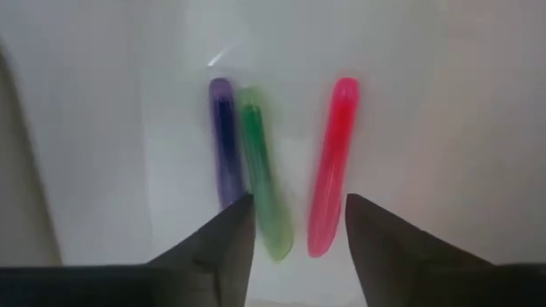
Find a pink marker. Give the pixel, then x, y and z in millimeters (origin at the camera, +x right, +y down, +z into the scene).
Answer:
[332, 165], at (27, 5, 133)

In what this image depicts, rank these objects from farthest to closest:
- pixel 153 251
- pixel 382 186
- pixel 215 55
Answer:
pixel 153 251 > pixel 382 186 > pixel 215 55

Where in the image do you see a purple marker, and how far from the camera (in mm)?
(225, 142), 129 mm

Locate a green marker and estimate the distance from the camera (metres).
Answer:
(262, 173), 0.135 metres

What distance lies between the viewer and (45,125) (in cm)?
13.3

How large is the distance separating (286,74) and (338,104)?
0.083ft

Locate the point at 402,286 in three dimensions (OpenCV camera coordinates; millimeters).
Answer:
(31, 32, 68)

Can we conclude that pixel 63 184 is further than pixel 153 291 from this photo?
Yes

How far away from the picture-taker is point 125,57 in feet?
0.389

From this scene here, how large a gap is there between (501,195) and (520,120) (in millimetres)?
38

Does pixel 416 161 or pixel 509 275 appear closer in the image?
pixel 509 275

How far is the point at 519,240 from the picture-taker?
0.149 meters

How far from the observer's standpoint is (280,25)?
111 millimetres

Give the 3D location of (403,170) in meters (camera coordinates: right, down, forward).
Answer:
(0.061, 0.008, 0.133)

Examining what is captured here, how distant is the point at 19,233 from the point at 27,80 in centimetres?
9.1

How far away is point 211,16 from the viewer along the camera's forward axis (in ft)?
0.365

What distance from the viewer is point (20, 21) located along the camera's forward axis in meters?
0.115

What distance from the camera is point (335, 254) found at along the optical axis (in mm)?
154

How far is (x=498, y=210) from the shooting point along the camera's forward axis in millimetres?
143

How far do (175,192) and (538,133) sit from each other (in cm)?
17.0
